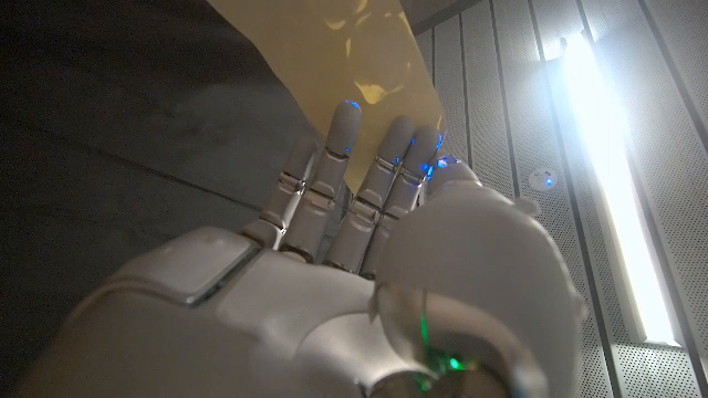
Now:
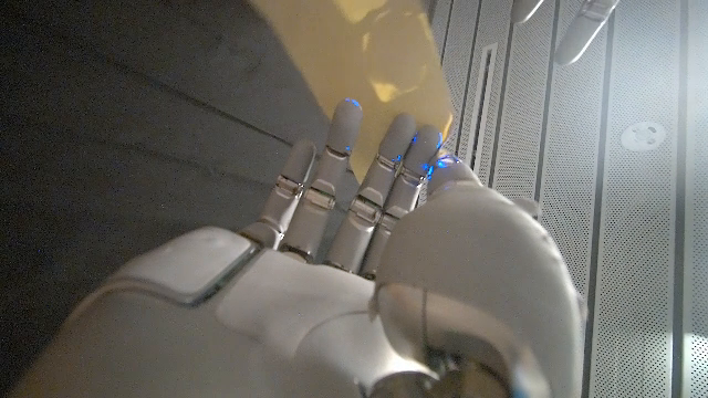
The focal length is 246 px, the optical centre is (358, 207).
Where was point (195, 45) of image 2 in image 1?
[129, 108]
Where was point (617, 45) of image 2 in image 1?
[511, 112]
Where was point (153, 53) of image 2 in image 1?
[78, 115]
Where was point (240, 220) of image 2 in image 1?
hidden
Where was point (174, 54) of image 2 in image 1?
[103, 116]
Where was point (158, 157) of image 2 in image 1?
[72, 221]
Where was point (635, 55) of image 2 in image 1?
[524, 119]
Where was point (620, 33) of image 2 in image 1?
[511, 104]
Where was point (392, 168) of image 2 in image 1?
moved
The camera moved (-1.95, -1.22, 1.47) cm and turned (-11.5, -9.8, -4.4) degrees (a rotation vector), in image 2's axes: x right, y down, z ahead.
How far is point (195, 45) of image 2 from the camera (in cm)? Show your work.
Match in image 1: (129, 108)
Lens distortion: small, but non-square pixels can throw off triangulation
Estimated depth ≈ 37.1 cm
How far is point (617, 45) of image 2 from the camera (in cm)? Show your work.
Match in image 1: (511, 112)
Lens distortion: small, but non-square pixels can throw off triangulation
Estimated depth ≈ 110.3 cm
